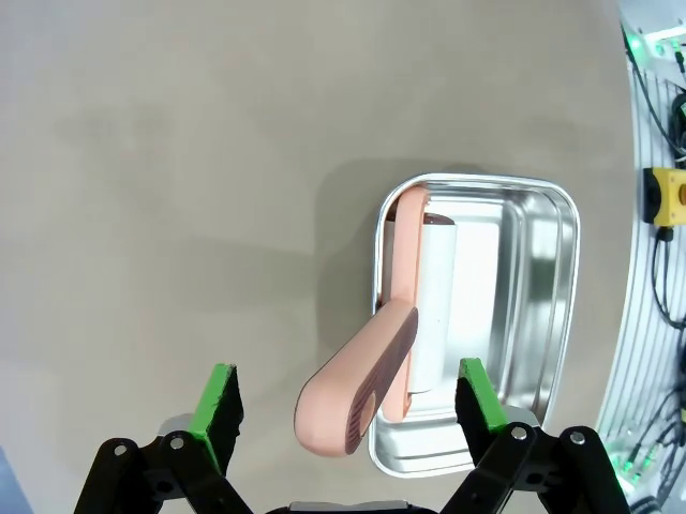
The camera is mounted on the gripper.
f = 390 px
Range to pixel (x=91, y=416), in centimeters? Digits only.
25.3
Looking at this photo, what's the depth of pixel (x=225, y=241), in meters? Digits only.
0.242
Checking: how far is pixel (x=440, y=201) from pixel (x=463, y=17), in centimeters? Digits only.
13.9
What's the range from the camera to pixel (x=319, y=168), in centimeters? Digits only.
24.1
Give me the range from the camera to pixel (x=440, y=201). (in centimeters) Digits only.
25.0
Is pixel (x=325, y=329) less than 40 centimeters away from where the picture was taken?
yep
